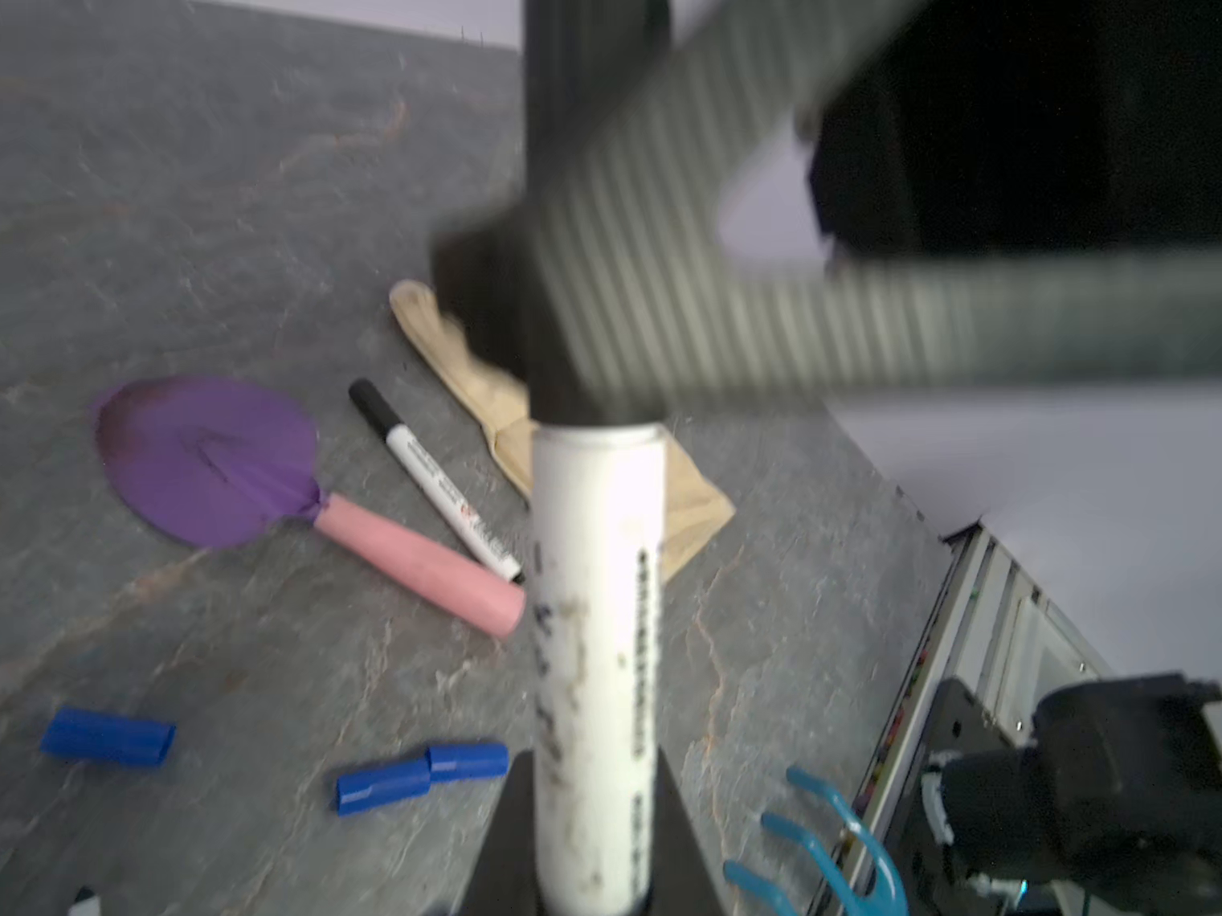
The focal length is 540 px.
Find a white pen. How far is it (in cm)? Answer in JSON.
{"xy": [413, 456], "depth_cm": 28.8}
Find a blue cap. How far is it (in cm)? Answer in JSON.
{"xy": [86, 734], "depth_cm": 18.3}
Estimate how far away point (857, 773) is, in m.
0.332
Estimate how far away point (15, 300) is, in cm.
25.0
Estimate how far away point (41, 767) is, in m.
0.181
